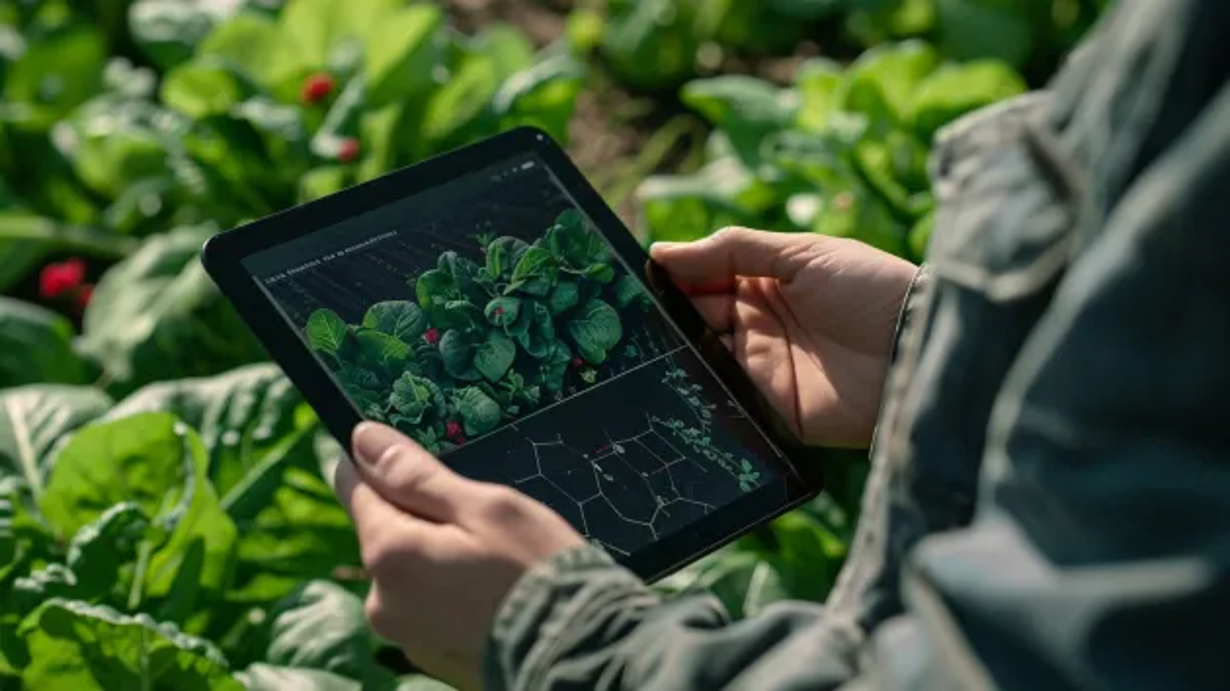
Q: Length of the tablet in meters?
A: Approx. 0.240m
